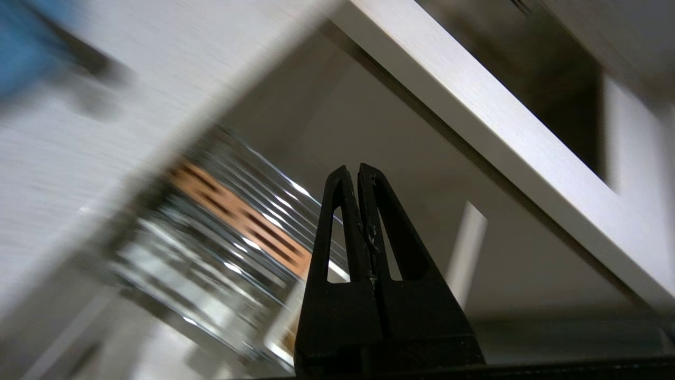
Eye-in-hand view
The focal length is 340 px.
Q1. Estimate the true distance between the spot at pixel (x=445, y=82) and the spot at pixel (x=66, y=127). (in mm)
A1. 270

Q2. Tell me the distance from the camera to the spot at pixel (x=452, y=91). (in mm)
A2. 287

Q3. Does the spot at pixel (x=632, y=306) appear closer to the camera than the spot at pixel (x=445, y=82) in this picture? Yes or no?
A3. no

Q4. Depth estimate for the spot at pixel (x=92, y=39), please. (in mm)
A4. 217

Q5. Find the depth of the spot at pixel (x=98, y=41). (in mm)
A5. 218

Q6. I want to know how far the spot at pixel (x=49, y=210) is from the camera. (in mm)
A6. 179

